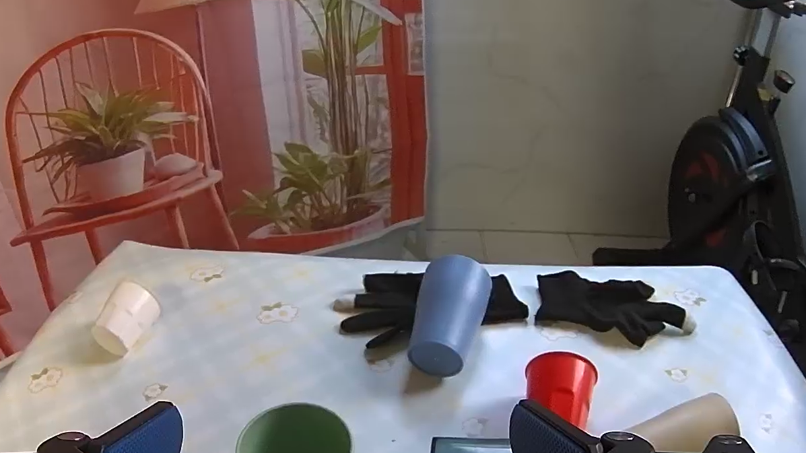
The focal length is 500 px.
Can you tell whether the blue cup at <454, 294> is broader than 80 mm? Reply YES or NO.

NO

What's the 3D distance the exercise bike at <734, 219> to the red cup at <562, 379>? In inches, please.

37.6 in

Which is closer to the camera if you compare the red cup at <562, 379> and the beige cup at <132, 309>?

The red cup

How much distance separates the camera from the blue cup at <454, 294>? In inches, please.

18.1 in

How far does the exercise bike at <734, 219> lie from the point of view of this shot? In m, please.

0.919 m

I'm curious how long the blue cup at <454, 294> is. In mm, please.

120 mm

